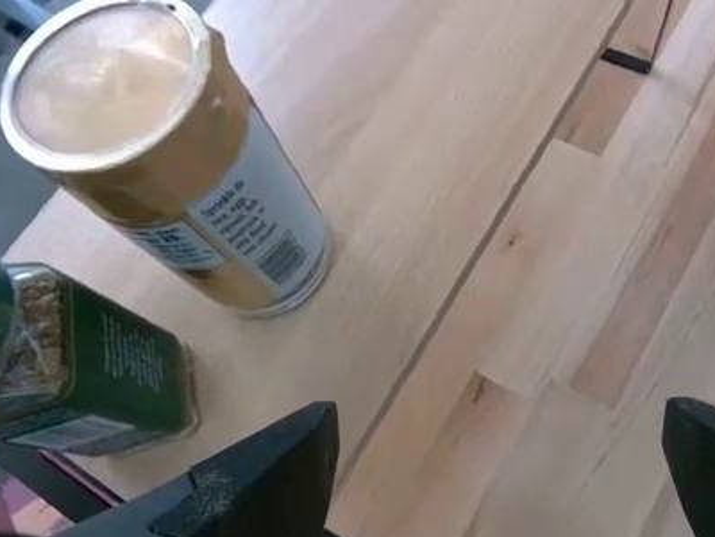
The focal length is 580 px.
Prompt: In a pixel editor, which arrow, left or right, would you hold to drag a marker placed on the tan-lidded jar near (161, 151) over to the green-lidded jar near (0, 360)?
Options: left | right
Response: left

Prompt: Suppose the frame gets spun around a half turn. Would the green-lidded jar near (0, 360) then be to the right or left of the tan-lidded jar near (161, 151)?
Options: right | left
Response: right

